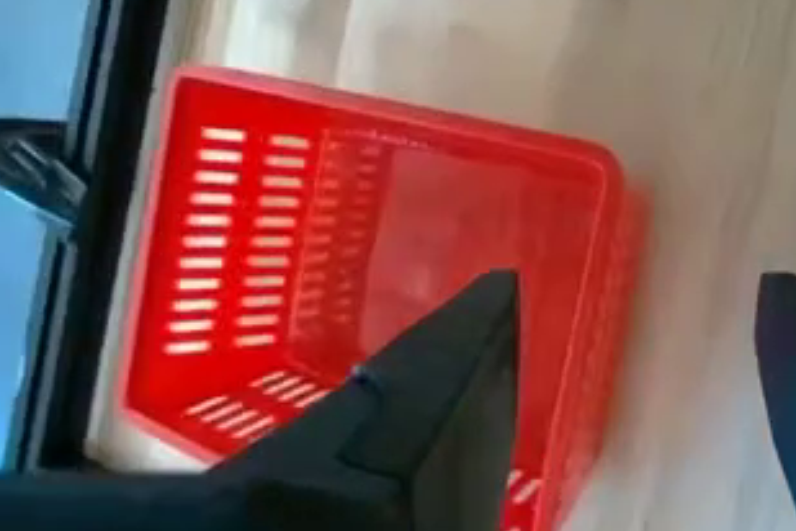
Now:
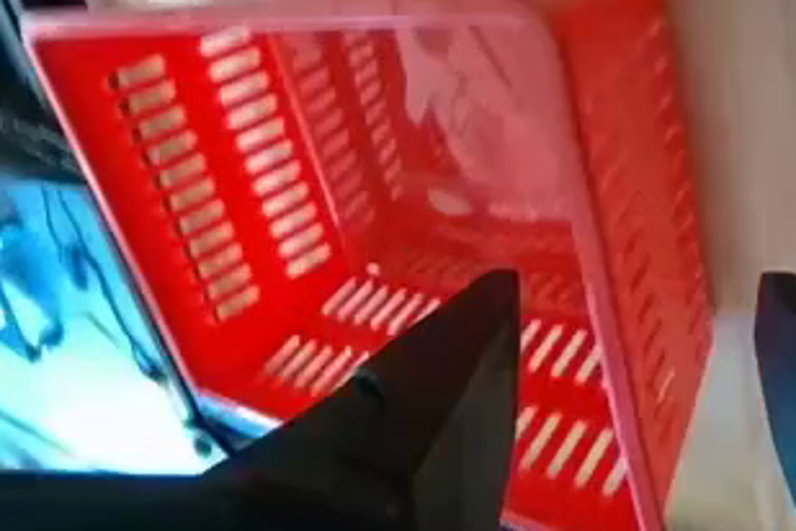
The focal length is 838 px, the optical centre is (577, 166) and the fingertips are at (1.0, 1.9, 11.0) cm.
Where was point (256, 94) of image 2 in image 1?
[288, 190]
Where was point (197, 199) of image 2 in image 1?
[206, 248]
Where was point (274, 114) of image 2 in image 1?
[292, 212]
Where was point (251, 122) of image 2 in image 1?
[275, 209]
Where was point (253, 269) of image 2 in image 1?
[215, 325]
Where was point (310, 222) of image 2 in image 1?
[272, 309]
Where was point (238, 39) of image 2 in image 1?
[298, 146]
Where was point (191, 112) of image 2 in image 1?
[241, 180]
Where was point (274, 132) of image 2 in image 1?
[285, 225]
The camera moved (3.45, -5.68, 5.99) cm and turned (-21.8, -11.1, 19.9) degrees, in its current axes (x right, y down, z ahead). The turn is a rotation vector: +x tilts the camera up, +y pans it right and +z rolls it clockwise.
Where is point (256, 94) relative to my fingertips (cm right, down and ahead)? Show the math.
Match in image 1: (288, 190)
Lens distortion: small
Without the rotation = (288, 190) rotated by (21.8, 11.1, -19.9) degrees = (420, -57)
Parallax in x = 420 - 256 = 164 px
Pixels from centre = 420 - 577 = -157 px
Depth = (focal length * move right - pixels from centre * move ahead) / parallax = (838 * 3.45 - (-157) * 5.99) / 164 = (2891.1 - (-940.43)) / 164 = 3831.53 / 164 = 23.4 cm
Right of the camera = (x - centre x) * depth / focal length = (256 - 577) * 23.4 / 838 = -9.0 cm
Down from the camera = (y - centre y) * depth / focal length = (94 - 166) * 23.4 / 838 = -2.0 cm
Offset = (right, down, depth) - fingertips = (-9.0, -2.0, 23.4) - (1.0, 1.9, 11.0) = (-10.0, -3.9, 12.4) cm
Is that point where the fingertips would close? no
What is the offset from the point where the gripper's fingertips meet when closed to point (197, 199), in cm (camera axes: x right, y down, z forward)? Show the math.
Match in image 1: (206, 248)
Lens distortion: small
Without the rotation = (206, 248) rotated by (21.8, 11.1, -19.9) degrees = (376, 24)
Parallax in x = 376 - 197 = 179 px
Pixels from centre = 376 - 577 = -201 px
Depth = (focal length * move right - pixels from centre * move ahead) / parallax = (838 * 3.45 - (-201) * 5.99) / 179 = (2891.1 - (-1203.99)) / 179 = 4095.09 / 179 = 22.9 cm
Right of the camera = (x - centre x) * depth / focal length = (197 - 577) * 22.9 / 838 = -10.4 cm
Down from the camera = (y - centre y) * depth / focal length = (199 - 166) * 22.9 / 838 = 0.9 cm
Offset = (right, down, depth) - fingertips = (-10.4, 0.9, 22.9) - (1.0, 1.9, 11.0) = (-11.4, -1.0, 11.9) cm
Is that point where the fingertips would close? no
